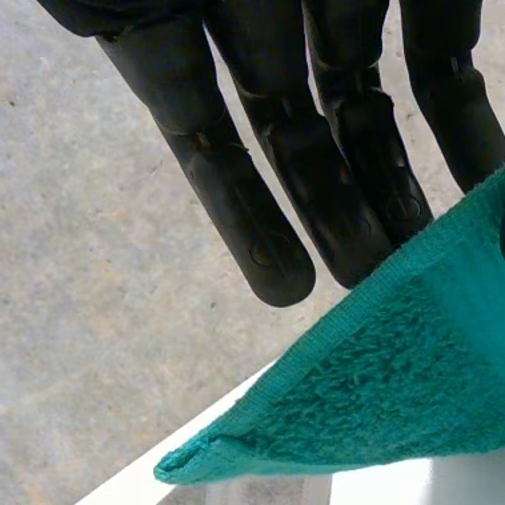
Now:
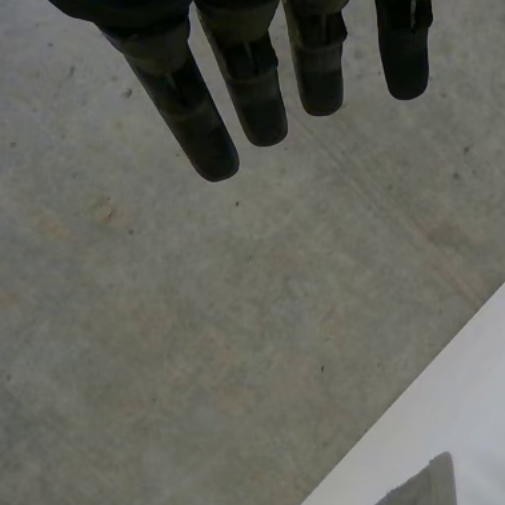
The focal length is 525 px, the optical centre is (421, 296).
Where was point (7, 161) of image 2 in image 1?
out of view
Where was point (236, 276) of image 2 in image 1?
[134, 185]
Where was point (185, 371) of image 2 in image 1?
[52, 276]
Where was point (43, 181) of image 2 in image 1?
out of view
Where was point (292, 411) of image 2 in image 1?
[169, 343]
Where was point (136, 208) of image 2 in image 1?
[25, 78]
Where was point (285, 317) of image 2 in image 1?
[182, 242]
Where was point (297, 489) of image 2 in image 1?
[159, 427]
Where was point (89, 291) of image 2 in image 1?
out of view
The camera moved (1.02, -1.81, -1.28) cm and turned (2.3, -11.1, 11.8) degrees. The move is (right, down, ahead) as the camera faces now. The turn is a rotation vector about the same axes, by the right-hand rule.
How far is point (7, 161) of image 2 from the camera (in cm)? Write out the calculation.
Match in image 1: out of view, so can't triangulate
Estimated depth ≈ 56.9 cm
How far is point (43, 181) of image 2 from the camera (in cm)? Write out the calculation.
Match in image 1: out of view, so can't triangulate
Estimated depth ≈ 57.9 cm
